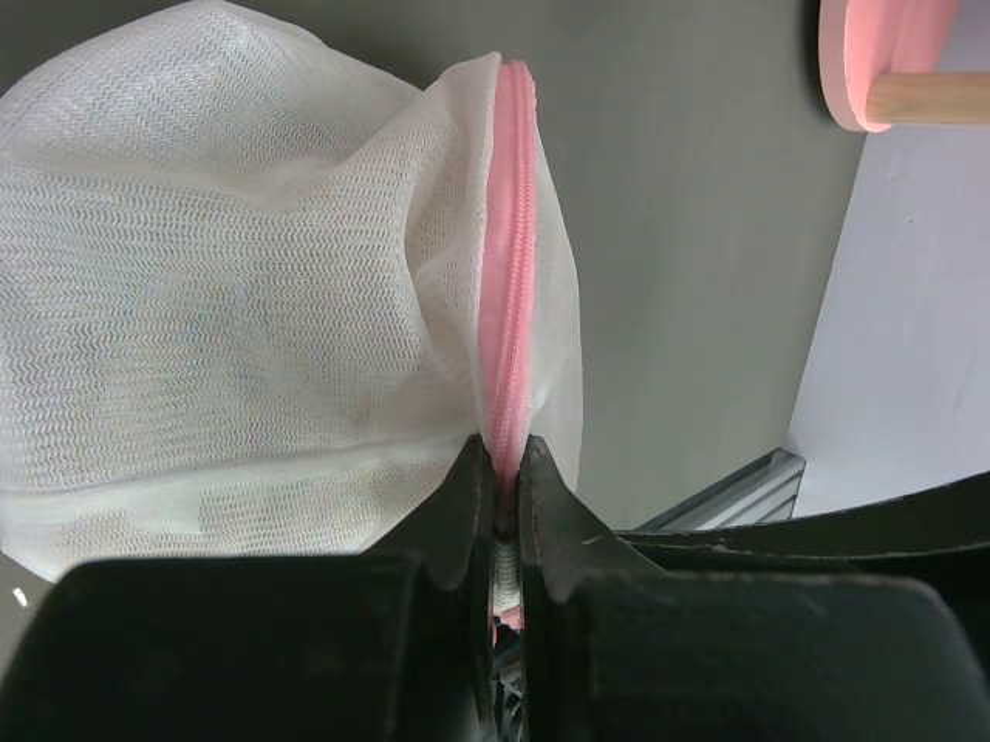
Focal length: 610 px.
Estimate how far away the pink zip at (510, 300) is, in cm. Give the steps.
Actual span ≈ 1.1 cm
Opposite edges: (482, 299), (533, 301)
Apparent span = √((533 − 482)² + (301 − 299)²) = 51 px
Distance from the camera = focal length × actual span ÷ apparent span = 610 × 1.1 ÷ 51 = 13.2 cm
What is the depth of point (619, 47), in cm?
26.8
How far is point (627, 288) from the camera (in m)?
0.332
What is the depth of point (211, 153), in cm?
15.5
